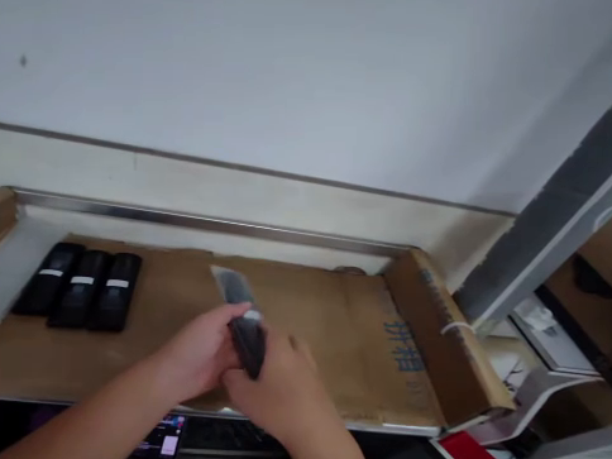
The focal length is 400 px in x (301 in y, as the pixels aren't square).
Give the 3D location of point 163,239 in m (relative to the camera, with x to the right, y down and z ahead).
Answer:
(-0.229, 0.023, 0.617)

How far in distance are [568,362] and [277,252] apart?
468 millimetres

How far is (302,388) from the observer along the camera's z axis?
29.6cm

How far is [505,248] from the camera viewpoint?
21.06 inches

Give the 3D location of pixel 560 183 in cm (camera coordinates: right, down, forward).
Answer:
(27.6, -6.1, 49.8)

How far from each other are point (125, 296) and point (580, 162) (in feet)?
1.818

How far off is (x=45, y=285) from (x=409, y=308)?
0.498 metres

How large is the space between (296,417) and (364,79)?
0.473 meters

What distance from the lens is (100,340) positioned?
423 mm

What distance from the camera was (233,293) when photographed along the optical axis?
0.426 meters

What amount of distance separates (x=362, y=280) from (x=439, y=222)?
165mm

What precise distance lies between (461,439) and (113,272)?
2.829 ft

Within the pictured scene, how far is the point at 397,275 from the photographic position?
2.147 ft

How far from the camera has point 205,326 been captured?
324 millimetres

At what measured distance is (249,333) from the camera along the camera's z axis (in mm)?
389

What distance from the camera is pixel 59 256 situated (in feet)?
1.676

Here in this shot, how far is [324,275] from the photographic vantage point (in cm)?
64.7

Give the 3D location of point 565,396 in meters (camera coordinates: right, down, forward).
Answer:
(0.816, 0.711, 1.298)
